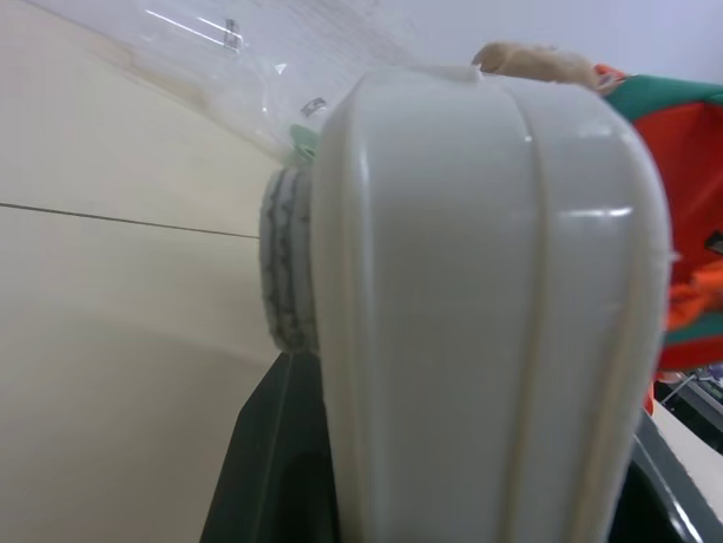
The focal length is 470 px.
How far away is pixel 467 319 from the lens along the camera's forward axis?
6.1 centimetres

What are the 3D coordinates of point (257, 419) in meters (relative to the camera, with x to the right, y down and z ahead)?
(-0.015, 0.021, 0.067)

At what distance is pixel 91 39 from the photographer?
452 millimetres

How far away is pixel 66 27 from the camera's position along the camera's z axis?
44.1 centimetres

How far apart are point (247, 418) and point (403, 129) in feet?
0.155

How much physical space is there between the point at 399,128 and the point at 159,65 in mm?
520

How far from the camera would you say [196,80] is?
1.670 feet

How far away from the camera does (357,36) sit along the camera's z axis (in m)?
0.680

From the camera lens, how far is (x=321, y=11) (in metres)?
0.650

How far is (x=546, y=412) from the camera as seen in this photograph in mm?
64

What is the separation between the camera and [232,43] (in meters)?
0.557

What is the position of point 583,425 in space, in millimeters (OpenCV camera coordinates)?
(31, 21, 64)

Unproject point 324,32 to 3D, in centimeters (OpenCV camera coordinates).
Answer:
(-5.3, -34.5, 66.8)

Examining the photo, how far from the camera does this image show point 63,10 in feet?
1.517
